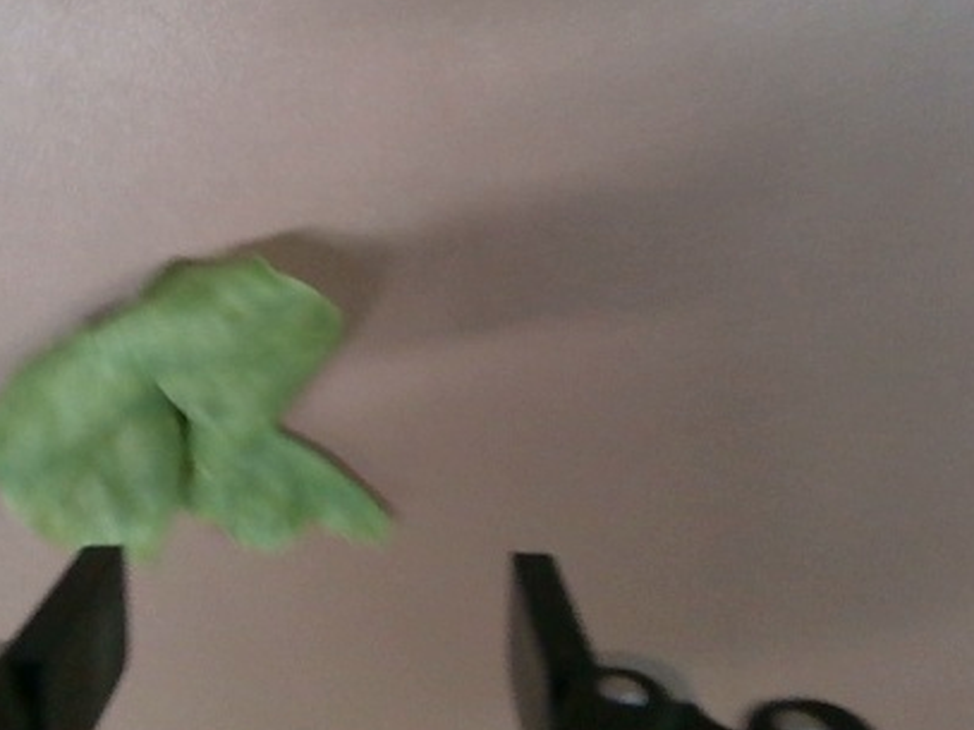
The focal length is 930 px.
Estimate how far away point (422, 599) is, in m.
0.304
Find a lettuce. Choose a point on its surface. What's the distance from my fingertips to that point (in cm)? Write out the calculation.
Where the fingertips would meet: pixel (317, 619), depth ~ 16.4 cm
Lettuce: pixel (187, 415), depth ~ 26.6 cm
Ahead = object depth - fingertip depth = 26.6 - 16.4 = 10.2 cm
Right of the fingertips ~ -4.4 cm
Down from the fingertips ~ -2.0 cm
Total distance = sqrt(ahead**2 + right**2 + down**2) = sqrt(10.2**2 + (-4.4)**2 + (-2.0)**2) = 11.3 cm
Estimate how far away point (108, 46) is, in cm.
25.4
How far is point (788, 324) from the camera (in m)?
0.285
